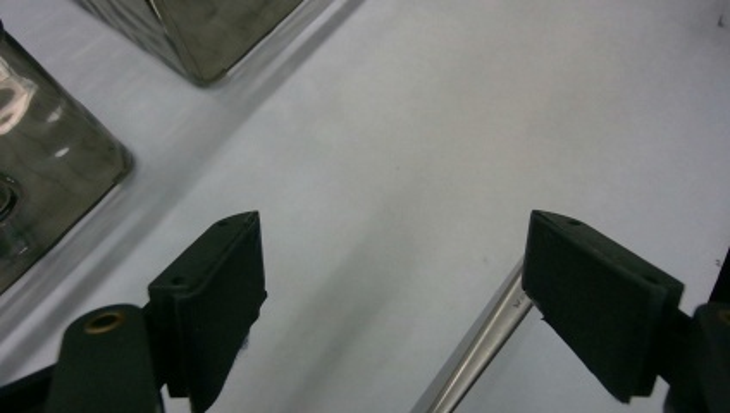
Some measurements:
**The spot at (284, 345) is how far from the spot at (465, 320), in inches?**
2.9 inches

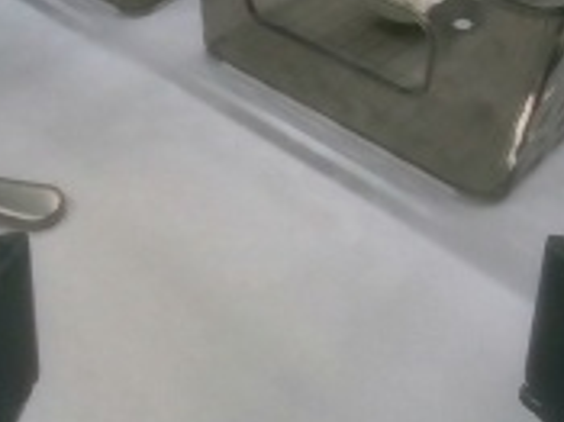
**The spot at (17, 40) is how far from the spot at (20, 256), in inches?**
10.6 inches

